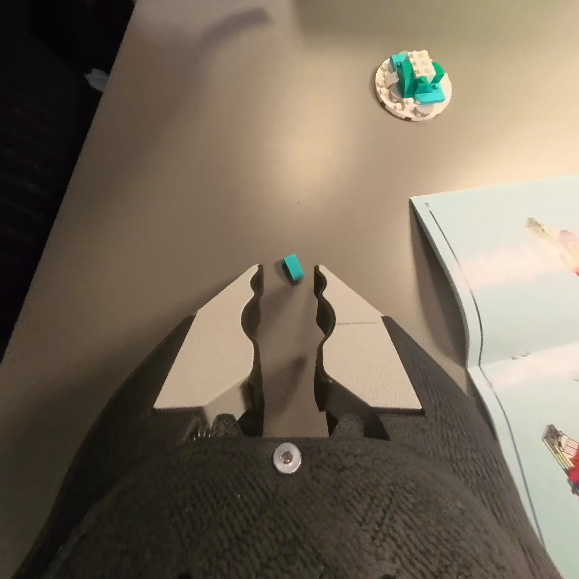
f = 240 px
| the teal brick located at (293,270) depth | 0.157 m |
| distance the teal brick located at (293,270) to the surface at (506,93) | 0.249 m |
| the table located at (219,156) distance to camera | 0.178 m |
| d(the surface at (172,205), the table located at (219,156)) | 0.050 m |
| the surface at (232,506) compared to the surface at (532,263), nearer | the surface at (232,506) |
